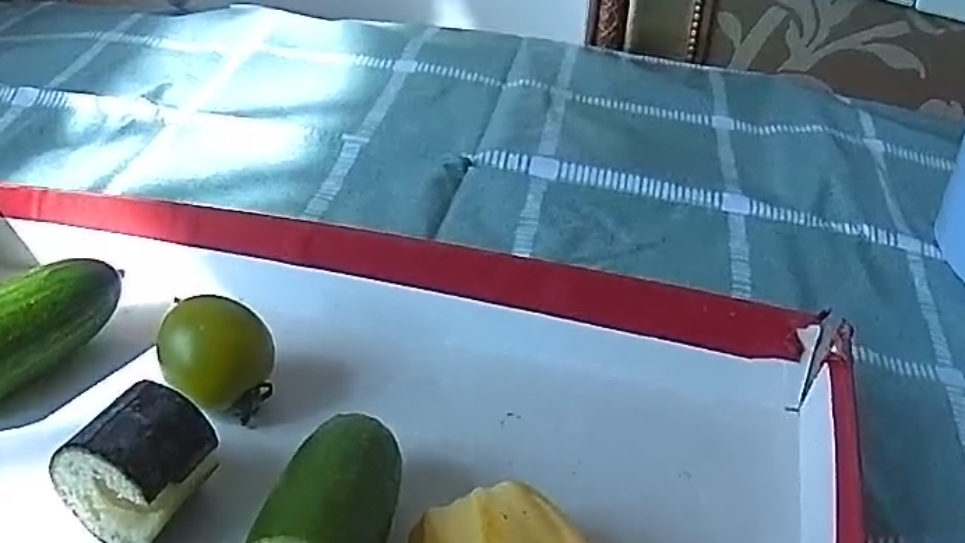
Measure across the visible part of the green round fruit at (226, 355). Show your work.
Real size ≈ 3.6 cm
Edge pixels: (156, 338), (272, 367)
Apparent size = √((272 − 156)² + (367 − 338)²) = 120 px
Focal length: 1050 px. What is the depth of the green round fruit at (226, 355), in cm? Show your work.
Depth = focal length × real size ÷ apparent size = 1050 × 3.6 ÷ 120 = 31.5 cm
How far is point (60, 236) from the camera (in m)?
0.384
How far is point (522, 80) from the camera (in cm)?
55.4
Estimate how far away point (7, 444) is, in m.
0.313
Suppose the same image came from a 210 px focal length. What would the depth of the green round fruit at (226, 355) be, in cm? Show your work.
Depth = focal length × real size ÷ apparent size = 210 × 3.6 ÷ 120 = 6.3 cm
